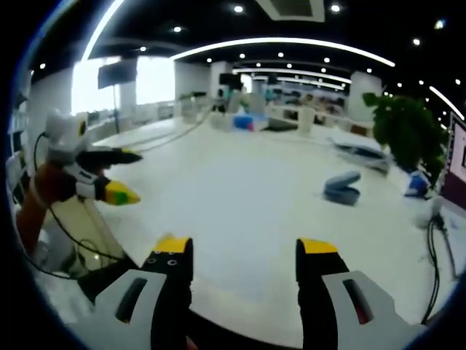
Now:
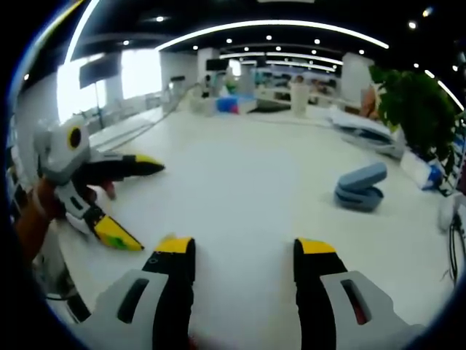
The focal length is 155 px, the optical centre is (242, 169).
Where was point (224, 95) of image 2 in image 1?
[241, 113]
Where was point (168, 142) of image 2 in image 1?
[196, 150]
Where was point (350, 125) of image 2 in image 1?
[346, 144]
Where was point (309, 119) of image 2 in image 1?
[312, 139]
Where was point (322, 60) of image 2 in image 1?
[331, 79]
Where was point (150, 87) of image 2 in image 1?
[163, 96]
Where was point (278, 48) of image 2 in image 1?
[289, 65]
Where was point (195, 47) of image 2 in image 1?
[209, 60]
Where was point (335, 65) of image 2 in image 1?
[343, 84]
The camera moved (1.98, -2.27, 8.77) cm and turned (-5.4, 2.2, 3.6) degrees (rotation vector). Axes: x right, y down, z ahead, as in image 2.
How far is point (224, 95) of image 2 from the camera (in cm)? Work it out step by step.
Same point in image 1: (241, 113)
Lens distortion: too large to triangulate
Depth by eye ≈ 54.0 cm
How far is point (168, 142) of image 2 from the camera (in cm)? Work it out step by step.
Same point in image 1: (196, 150)
Lens distortion: too large to triangulate
Depth by eye ≈ 32.1 cm
